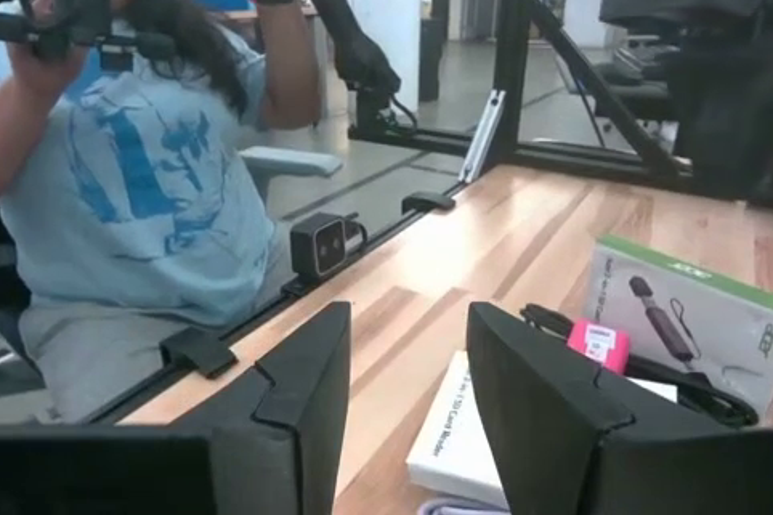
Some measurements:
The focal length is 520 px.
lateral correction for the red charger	Right by 5.2 inches
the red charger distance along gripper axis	7.0 inches
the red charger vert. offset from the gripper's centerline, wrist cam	Down by 4.6 inches
